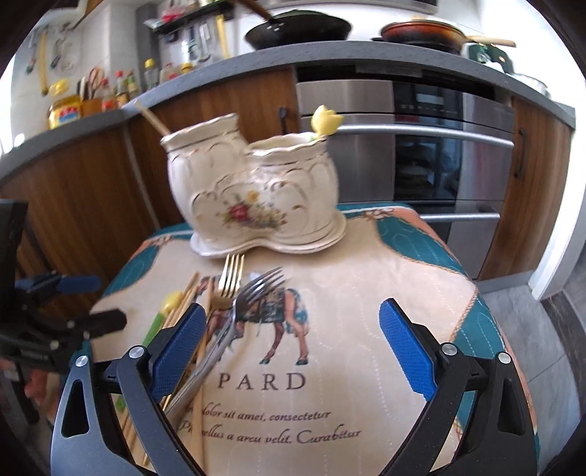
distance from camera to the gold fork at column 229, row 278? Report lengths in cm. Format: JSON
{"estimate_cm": 21.9}
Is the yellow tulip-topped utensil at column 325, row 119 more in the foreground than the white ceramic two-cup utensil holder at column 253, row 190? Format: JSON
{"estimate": true}
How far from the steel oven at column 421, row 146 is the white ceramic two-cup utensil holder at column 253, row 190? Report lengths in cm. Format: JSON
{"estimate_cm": 43.1}
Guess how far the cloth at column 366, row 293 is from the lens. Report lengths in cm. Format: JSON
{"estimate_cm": 18.4}
